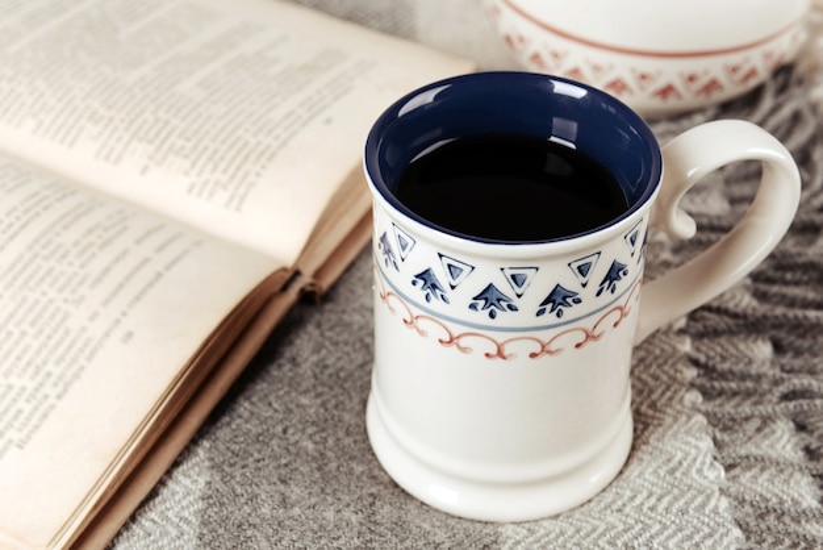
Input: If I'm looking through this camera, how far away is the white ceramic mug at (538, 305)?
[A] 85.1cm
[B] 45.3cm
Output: B
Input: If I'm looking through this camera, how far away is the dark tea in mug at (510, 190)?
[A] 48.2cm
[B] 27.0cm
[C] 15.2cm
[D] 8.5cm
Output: A
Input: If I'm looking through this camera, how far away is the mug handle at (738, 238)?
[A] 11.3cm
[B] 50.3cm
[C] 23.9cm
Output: B
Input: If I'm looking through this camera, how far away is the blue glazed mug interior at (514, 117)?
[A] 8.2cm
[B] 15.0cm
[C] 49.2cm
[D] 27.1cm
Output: C
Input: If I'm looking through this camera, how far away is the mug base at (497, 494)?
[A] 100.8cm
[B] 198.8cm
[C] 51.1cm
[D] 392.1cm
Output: C
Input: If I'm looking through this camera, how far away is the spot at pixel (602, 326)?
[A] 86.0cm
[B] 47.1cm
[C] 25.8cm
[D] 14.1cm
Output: B
